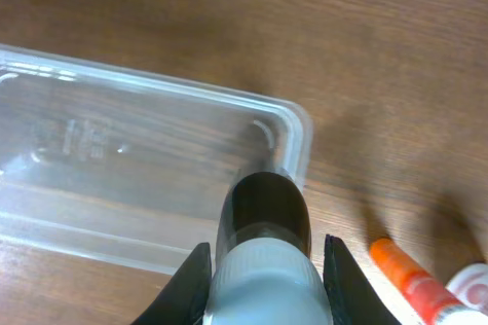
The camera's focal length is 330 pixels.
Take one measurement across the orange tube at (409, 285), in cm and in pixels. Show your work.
True span ≈ 2.5 cm
Endpoints: (401, 294), (424, 270)
Apparent span = √((424 - 401)² + (294 - 270)²) = 33 px
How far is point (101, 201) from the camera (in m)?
0.332
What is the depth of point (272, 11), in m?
0.321
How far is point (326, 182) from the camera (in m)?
0.326
